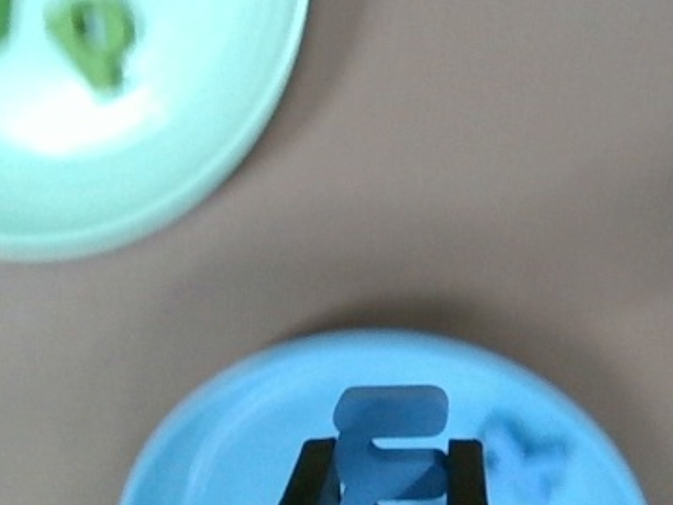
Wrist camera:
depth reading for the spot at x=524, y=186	24.8 cm
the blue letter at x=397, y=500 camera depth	15.1 cm
